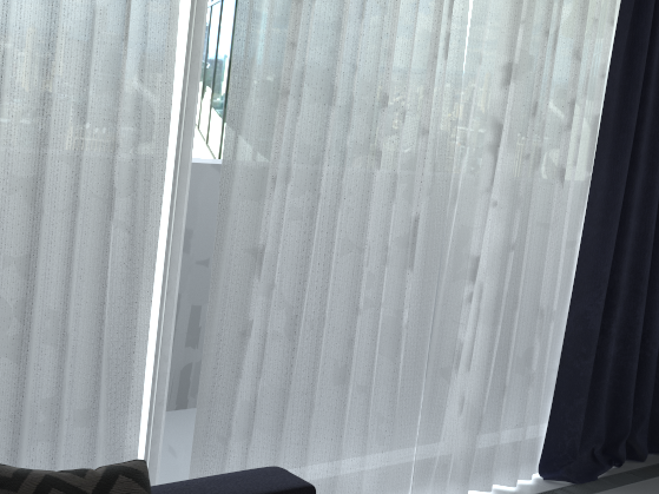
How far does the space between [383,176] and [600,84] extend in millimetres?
1310

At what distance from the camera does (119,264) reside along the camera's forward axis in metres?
3.17

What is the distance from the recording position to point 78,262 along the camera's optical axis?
3.09 meters

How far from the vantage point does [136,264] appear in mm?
3194

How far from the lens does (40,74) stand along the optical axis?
2831 millimetres

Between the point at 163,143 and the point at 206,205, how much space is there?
0.43 m

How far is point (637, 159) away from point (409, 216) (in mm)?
1492

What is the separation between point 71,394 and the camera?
10.3 ft

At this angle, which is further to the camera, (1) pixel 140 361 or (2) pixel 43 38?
(1) pixel 140 361

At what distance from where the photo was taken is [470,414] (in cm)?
442

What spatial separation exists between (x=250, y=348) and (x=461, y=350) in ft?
3.43

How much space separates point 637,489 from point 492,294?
1268mm

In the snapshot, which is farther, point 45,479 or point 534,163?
point 534,163

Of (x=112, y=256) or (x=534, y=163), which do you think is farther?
(x=534, y=163)

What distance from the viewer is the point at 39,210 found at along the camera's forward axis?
289 cm

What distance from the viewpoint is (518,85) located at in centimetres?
429

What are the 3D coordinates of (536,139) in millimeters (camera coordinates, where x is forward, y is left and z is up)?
(4388, -854, 446)

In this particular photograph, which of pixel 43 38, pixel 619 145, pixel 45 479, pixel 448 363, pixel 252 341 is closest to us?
pixel 45 479

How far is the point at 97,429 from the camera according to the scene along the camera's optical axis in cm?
317

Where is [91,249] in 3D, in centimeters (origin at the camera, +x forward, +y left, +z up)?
(308, 71, -1)

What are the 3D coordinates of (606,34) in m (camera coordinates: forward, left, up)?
(4.56, -1.18, 0.91)

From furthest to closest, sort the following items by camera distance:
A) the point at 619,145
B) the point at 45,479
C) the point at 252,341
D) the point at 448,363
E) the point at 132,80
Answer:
the point at 619,145
the point at 448,363
the point at 252,341
the point at 132,80
the point at 45,479

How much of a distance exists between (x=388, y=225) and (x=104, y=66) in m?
1.30
